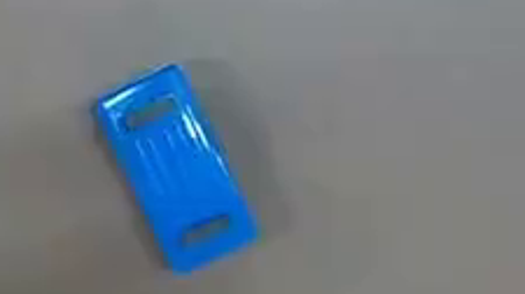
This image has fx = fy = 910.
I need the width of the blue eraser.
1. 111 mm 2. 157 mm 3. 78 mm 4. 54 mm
4
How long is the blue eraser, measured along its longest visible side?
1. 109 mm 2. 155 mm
1
